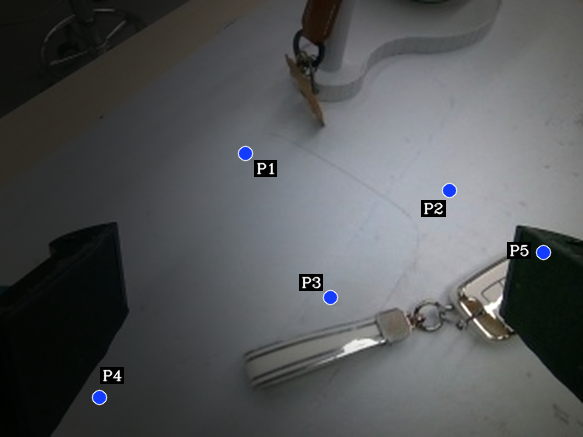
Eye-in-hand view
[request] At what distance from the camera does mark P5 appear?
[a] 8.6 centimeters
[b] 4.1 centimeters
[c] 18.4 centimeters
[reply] a
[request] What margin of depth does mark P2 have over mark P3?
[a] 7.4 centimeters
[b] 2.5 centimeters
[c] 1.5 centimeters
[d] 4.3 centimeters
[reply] d
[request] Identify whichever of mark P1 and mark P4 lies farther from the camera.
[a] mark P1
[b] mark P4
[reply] a
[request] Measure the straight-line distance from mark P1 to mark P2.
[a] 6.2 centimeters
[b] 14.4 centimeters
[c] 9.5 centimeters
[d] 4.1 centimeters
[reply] b
